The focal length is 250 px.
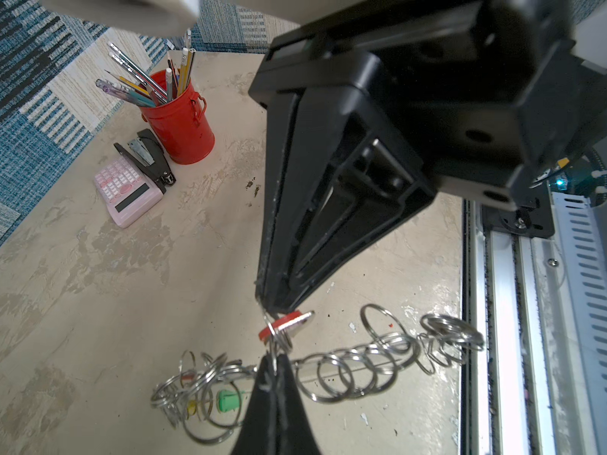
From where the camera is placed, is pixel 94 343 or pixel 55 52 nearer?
pixel 94 343

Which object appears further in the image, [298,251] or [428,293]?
[428,293]

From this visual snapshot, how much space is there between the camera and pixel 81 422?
271mm

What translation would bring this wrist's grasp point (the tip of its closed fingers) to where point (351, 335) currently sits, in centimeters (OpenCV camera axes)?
(6.6, 6.8, 21.2)

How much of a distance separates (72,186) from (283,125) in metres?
0.560

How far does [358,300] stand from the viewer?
1.065 feet

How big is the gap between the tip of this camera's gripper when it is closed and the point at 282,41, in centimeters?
12.4

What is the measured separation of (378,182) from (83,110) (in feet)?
2.249

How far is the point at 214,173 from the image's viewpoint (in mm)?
433

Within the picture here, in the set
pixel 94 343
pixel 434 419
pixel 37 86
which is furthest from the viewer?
pixel 37 86

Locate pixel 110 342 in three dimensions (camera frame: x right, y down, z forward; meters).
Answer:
(-0.252, 0.141, 0.309)

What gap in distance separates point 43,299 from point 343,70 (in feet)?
1.645

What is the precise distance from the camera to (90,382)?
289mm

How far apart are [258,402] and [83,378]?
366mm

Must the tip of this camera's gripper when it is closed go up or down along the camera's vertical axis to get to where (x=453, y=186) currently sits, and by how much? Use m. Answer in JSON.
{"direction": "up", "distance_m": 0.062}

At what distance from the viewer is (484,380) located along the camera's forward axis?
287 millimetres

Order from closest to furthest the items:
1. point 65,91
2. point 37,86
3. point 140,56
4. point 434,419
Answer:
1. point 434,419
2. point 37,86
3. point 65,91
4. point 140,56

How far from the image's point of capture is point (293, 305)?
0.358 ft

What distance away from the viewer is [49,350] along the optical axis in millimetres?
307

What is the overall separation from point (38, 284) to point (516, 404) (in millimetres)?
623

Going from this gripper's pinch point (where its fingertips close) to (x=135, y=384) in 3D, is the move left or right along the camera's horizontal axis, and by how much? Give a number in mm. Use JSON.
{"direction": "left", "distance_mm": 188}

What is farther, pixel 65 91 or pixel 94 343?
pixel 65 91

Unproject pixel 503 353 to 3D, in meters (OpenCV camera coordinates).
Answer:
(0.206, 0.123, 0.298)

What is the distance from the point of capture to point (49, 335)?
0.315m

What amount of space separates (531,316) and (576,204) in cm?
16.4

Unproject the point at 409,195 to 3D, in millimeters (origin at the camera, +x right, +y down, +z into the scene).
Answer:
(40, -12, 105)

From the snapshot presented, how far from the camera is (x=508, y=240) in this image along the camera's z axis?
13.96 inches
